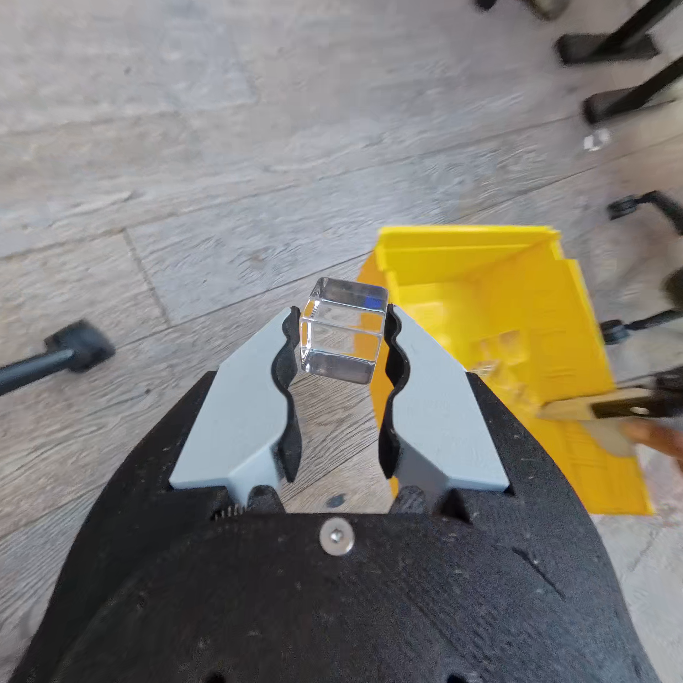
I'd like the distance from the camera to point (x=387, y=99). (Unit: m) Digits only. 0.637
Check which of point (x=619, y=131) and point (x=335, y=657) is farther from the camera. point (x=619, y=131)
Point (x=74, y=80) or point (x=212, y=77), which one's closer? point (x=74, y=80)
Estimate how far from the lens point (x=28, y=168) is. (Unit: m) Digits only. 0.404
